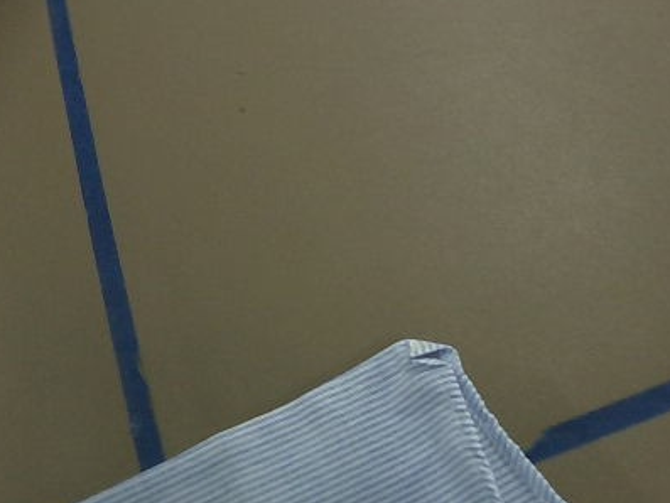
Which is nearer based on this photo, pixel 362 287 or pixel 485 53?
pixel 362 287

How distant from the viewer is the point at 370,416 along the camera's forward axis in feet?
0.91

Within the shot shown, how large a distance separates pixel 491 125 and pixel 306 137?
81mm

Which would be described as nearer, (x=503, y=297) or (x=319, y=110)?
(x=503, y=297)

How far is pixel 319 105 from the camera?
1.154 ft

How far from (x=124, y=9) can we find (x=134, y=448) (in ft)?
0.73

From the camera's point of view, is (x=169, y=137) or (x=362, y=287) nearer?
(x=362, y=287)

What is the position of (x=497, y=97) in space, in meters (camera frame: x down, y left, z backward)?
(-0.067, -0.070, -0.333)

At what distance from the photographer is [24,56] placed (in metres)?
0.40

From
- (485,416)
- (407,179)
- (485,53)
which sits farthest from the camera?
(485,53)

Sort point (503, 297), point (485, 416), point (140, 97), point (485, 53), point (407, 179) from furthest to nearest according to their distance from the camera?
point (140, 97), point (485, 53), point (407, 179), point (503, 297), point (485, 416)

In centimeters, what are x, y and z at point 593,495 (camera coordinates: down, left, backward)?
(8.1, -8.6, -25.1)

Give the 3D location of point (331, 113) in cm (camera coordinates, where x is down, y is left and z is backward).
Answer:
(-6.1, 0.1, -34.8)

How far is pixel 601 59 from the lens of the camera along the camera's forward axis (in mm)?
330

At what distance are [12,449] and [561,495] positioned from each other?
0.669ft

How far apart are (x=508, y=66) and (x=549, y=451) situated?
0.555 feet

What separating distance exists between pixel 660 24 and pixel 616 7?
2.1cm

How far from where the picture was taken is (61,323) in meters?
0.33

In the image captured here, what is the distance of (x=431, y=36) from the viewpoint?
355 mm

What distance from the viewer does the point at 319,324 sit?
0.30m

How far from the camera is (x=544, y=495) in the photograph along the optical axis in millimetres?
247

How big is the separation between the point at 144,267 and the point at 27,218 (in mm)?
64

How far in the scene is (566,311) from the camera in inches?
11.12
